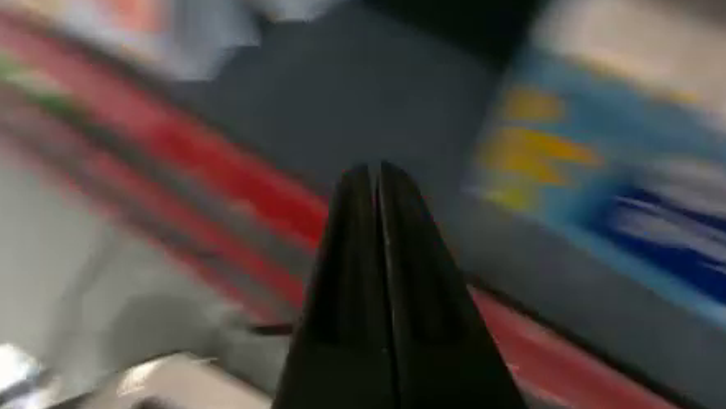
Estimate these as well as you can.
(1) Need to know the nearer one: the point at (199, 148) or the tissue pack seen at (692, 219).
[A] the tissue pack seen at (692, 219)
[B] the point at (199, 148)
Solution: [A] the tissue pack seen at (692, 219)
(2) What's the straight distance from the point at (17, 271) over to the point at (514, 61)?
[A] 128.8 cm
[B] 268.1 cm
Solution: [A] 128.8 cm
(3) Looking at this photo, what's the depth of the point at (398, 130)?
[A] 32.7 cm
[B] 50.9 cm
Solution: [A] 32.7 cm
(4) Could you estimate how far the point at (514, 61) is from the camera?
[A] 34.1 cm
[B] 16.3 cm
Solution: [A] 34.1 cm
